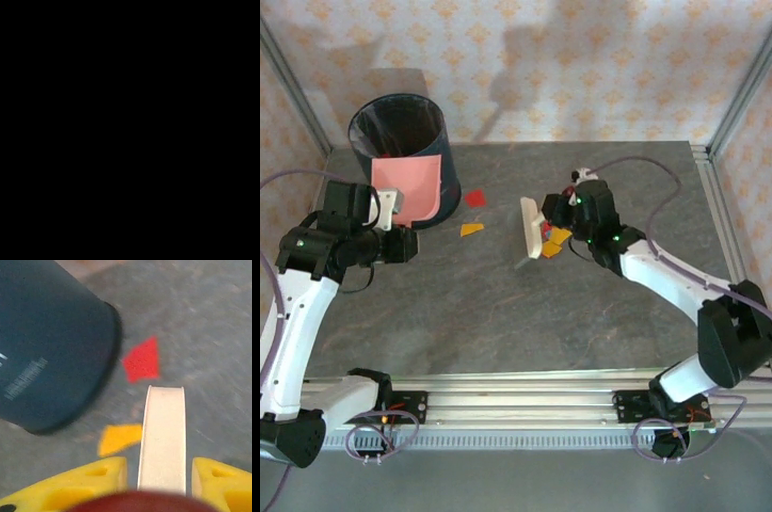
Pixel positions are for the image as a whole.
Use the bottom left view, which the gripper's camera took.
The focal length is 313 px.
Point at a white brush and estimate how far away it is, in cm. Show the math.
Position in the image: (164, 438)
Endpoints: (141, 438), (185, 440)
Apparent span = √((185 − 141)² + (440 − 438)²) = 44 px
Physical span ≈ 2.1 cm
Depth = focal length × physical span / apparent span = 313 × 2.1 / 44 = 14.9 cm
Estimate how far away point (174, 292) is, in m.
0.431
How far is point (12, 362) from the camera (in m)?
0.331
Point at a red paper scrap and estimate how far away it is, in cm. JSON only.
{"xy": [142, 360], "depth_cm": 40.5}
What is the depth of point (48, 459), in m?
0.416
